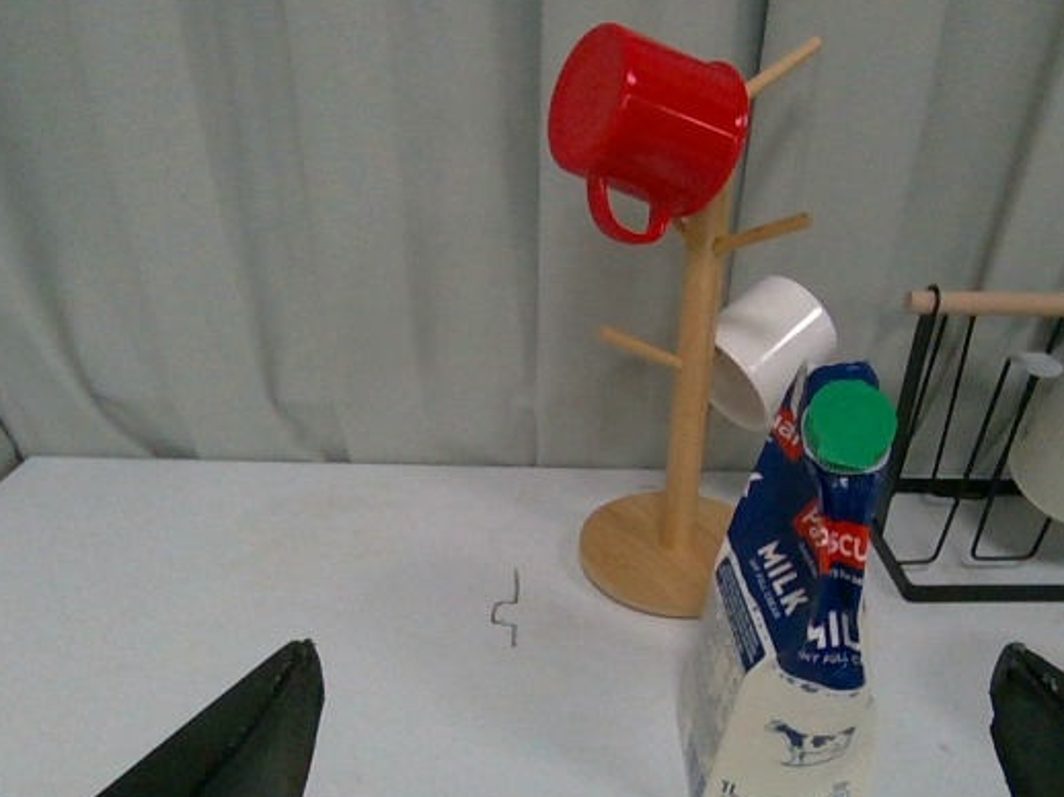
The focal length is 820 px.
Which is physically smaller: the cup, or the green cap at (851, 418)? the green cap
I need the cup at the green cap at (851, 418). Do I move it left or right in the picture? right
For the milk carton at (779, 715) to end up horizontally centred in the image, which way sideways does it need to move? left
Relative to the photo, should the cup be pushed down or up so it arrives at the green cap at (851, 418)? down
